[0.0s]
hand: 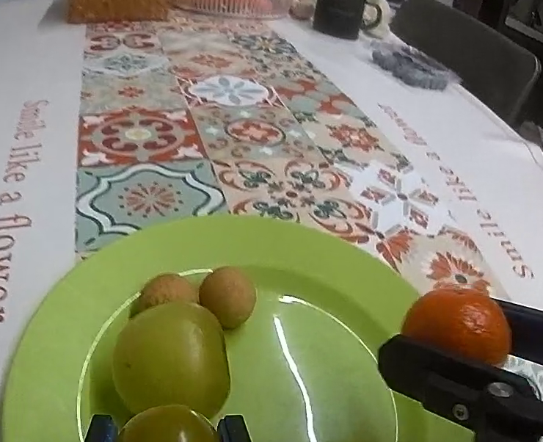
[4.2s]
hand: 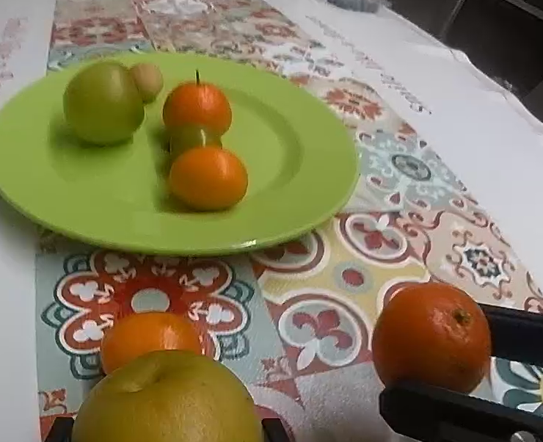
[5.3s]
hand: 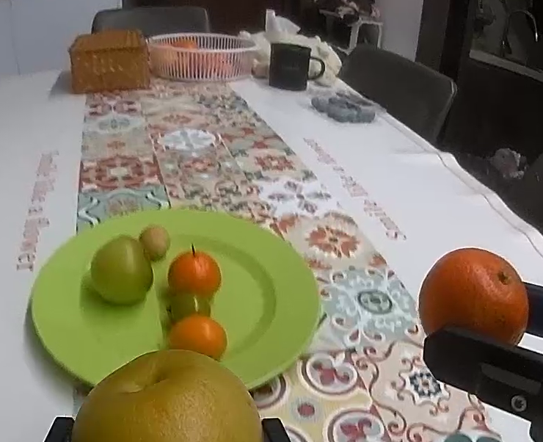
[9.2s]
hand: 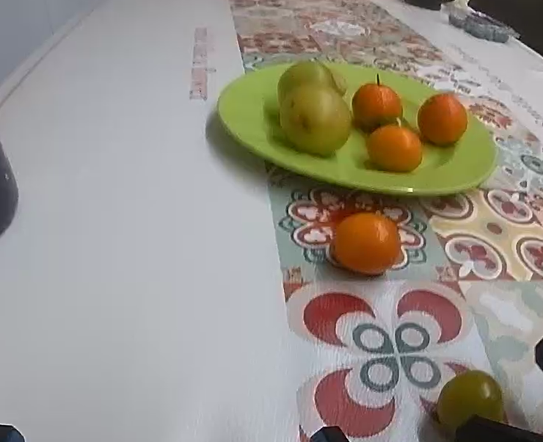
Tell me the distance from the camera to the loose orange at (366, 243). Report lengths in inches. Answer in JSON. {"estimate_in": 8.6}
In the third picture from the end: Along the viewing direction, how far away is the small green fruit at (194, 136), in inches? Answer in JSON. {"estimate_in": 9.3}
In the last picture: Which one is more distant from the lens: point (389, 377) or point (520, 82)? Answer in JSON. {"estimate": "point (520, 82)"}
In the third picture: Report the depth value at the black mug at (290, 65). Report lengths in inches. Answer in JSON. {"estimate_in": 36.4}
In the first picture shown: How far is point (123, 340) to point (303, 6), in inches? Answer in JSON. {"estimate_in": 31.7}
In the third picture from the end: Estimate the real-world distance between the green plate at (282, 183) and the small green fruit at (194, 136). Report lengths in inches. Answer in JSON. {"estimate_in": 2.1}
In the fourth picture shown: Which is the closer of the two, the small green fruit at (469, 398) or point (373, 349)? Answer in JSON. {"estimate": "small green fruit at (469, 398)"}
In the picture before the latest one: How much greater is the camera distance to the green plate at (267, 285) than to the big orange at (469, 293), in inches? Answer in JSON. {"estimate_in": 9.1}
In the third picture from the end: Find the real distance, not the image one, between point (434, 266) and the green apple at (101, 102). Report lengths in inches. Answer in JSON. {"estimate_in": 8.0}
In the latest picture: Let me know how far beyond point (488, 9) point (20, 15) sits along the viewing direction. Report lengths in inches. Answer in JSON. {"estimate_in": 20.3}
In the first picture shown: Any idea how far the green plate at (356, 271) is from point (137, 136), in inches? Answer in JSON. {"estimate_in": 8.3}
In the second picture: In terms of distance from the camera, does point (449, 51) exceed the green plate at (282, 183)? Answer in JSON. {"estimate": true}
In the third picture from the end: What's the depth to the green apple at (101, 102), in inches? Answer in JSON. {"estimate_in": 8.9}
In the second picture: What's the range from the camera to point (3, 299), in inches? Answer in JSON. {"estimate_in": 6.6}
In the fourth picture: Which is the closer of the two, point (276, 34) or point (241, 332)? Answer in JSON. {"estimate": "point (241, 332)"}
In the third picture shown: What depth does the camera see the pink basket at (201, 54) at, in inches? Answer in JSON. {"estimate_in": 35.8}
